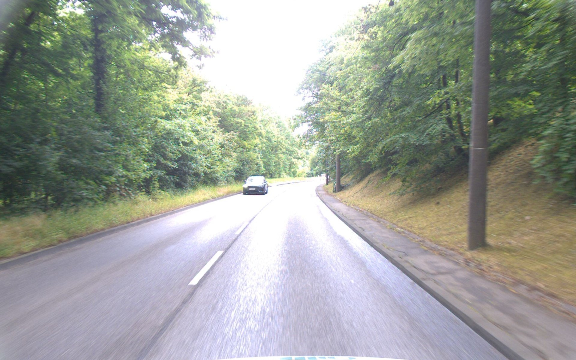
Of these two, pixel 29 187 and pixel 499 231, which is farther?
pixel 29 187

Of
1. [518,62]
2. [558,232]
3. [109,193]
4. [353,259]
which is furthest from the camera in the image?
[109,193]

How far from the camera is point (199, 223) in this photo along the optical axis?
15593 mm

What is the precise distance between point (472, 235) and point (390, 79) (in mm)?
10282

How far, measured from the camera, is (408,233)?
12.4m

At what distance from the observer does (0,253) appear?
8.26 m

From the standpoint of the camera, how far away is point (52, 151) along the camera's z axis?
1204cm

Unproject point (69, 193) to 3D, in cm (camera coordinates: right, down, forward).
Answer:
(-628, 44, 1359)

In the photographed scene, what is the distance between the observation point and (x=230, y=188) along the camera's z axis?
39.6 m

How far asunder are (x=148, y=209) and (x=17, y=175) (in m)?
5.94

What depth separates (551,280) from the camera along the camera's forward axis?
6224 millimetres

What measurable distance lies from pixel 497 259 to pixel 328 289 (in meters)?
3.02

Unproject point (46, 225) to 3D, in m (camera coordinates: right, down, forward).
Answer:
(-5.26, 0.98, 10.36)

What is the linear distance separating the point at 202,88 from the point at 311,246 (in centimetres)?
2328

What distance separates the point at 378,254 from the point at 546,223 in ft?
10.4

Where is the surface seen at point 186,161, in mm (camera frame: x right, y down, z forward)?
(-5978, -820, 27233)

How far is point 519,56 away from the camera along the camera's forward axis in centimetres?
1171

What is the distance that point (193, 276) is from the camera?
24.2 ft

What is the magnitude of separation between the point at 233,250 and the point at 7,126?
20.9 ft

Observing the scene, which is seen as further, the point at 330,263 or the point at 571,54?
the point at 571,54

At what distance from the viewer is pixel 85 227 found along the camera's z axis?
37.6ft

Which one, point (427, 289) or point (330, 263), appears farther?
point (330, 263)

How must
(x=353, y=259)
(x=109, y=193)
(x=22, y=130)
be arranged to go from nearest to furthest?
(x=353, y=259)
(x=22, y=130)
(x=109, y=193)
